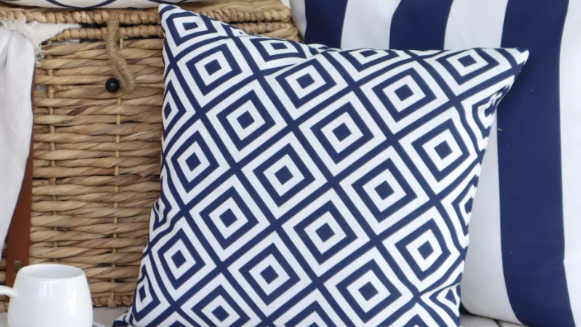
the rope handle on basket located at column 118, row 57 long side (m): 0.10
